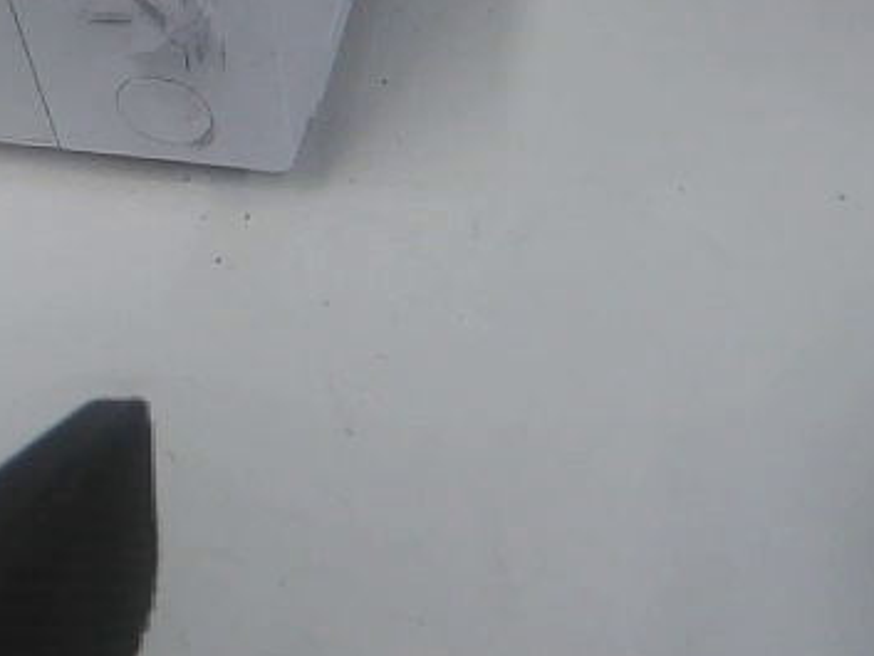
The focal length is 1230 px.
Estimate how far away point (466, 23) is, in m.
0.568
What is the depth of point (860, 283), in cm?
47.8
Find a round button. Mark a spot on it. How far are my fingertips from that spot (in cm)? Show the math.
Where the fingertips would meet: at (528, 483), depth ≈ 12.0 cm
Round button: at (162, 110), depth ≈ 46.1 cm
Ahead = object depth - fingertip depth = 46.1 - 12.0 = 34.1 cm
Right of the fingertips ≈ -13.6 cm
Down from the fingertips ≈ -5.1 cm
Straight-line distance = √(ahead² + right² + down²) = √(34.1² + (-13.6)² + (-5.1)²) = 37.1 cm
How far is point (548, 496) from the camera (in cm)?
41.1
